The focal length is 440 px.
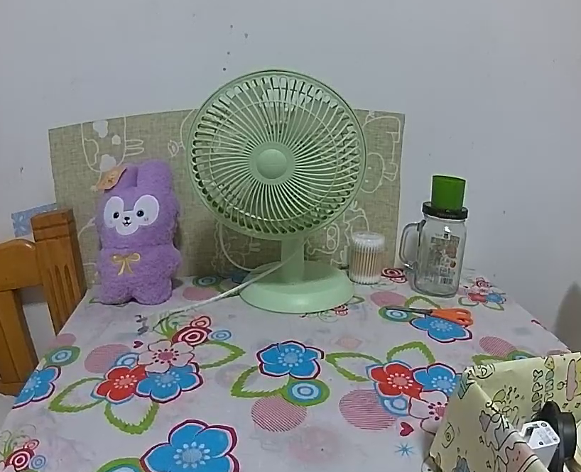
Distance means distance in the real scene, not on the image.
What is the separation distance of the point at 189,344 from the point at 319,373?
171mm

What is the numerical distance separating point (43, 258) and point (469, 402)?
67.0 cm

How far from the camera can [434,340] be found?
52.3 centimetres

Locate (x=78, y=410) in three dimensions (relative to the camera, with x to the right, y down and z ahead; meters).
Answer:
(-0.219, 0.166, 0.382)

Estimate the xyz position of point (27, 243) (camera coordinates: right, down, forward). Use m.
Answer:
(-0.443, -0.015, 0.651)

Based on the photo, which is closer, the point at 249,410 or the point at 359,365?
the point at 249,410

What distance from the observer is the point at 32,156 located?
25.73 inches

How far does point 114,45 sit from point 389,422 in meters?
0.676

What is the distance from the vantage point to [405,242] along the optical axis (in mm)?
785

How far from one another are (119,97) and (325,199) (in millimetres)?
390

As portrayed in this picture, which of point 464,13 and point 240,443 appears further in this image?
point 464,13

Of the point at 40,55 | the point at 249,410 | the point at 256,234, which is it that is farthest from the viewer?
the point at 40,55

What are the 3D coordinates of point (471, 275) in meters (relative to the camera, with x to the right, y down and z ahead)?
(0.335, 0.060, 0.761)

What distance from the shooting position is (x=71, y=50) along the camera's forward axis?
2.037 feet

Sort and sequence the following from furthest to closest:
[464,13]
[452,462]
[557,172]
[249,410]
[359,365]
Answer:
[557,172] → [464,13] → [359,365] → [249,410] → [452,462]

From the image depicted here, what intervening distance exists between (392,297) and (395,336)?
4.84 inches

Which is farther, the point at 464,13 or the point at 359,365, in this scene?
the point at 464,13

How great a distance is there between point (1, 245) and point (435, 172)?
0.773 meters

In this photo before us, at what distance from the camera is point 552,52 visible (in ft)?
2.358

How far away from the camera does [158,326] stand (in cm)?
56.4

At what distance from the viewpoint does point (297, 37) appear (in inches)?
26.45

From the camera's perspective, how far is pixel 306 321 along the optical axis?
573mm

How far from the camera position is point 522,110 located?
0.745 m
